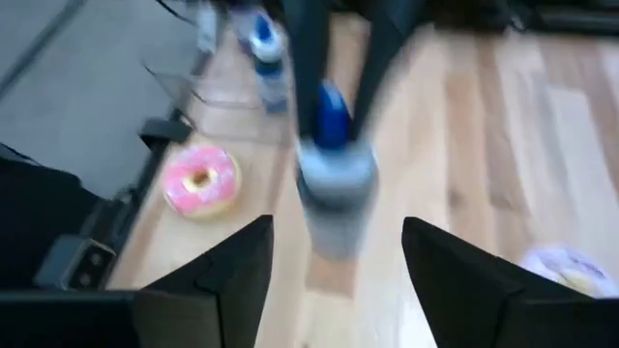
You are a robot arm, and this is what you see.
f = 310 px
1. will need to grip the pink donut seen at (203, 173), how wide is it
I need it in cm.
Approximately 7.8 cm.
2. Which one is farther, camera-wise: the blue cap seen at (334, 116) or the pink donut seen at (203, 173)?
It would be the pink donut.
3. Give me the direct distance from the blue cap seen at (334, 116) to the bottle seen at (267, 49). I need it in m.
Best guess: 0.240 m.
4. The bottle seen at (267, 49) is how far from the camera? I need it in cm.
Maybe 30.9 cm.
